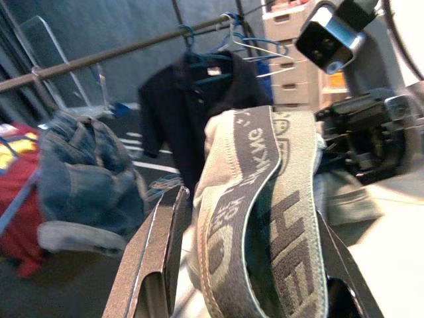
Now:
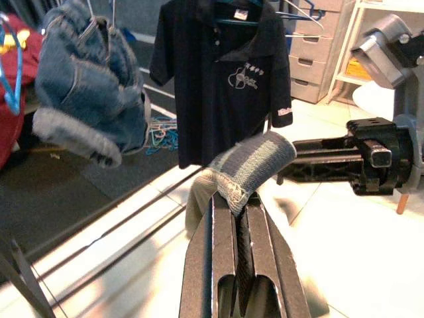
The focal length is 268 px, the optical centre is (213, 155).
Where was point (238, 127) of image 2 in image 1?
hidden
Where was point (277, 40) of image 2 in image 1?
[254, 81]
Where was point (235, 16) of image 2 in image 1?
[209, 74]
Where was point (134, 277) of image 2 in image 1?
out of view
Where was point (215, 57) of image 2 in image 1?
[202, 113]
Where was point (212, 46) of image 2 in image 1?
[196, 105]
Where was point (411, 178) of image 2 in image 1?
moved
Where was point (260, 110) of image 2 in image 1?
hidden
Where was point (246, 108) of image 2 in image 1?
hidden
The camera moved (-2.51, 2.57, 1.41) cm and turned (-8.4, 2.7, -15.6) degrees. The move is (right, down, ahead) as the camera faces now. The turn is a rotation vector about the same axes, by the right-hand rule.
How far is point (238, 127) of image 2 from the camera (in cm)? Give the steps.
Match in image 1: hidden, so can't triangulate
Depth ≈ 86.0 cm
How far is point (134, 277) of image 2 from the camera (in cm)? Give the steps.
Match in image 1: out of view, so can't triangulate
Depth ≈ 86.2 cm
